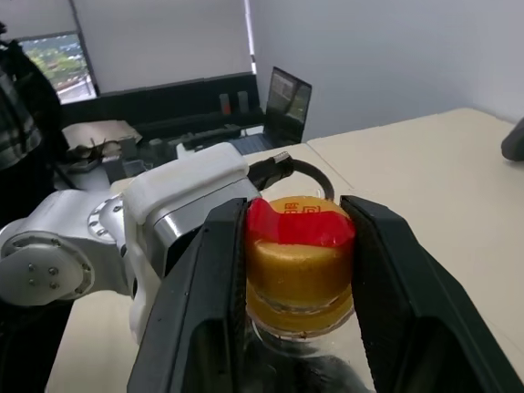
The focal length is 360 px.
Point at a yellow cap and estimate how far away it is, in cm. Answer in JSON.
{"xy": [300, 270], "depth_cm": 7.9}
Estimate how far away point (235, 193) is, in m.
0.124
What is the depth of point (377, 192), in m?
0.510
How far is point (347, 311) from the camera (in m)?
0.094
